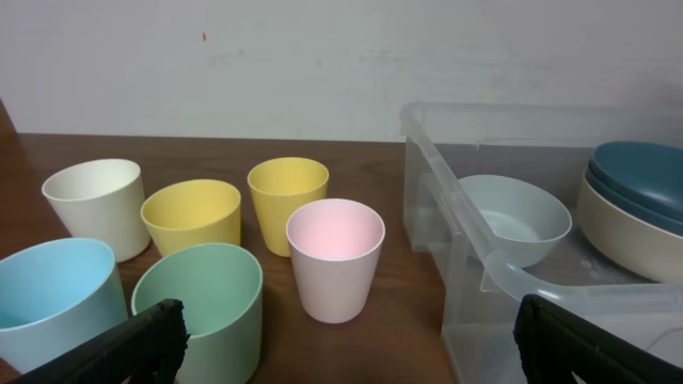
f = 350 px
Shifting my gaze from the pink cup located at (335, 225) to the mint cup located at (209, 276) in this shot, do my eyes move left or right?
Left.
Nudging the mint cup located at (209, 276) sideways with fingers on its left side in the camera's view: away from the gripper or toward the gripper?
Toward the gripper.
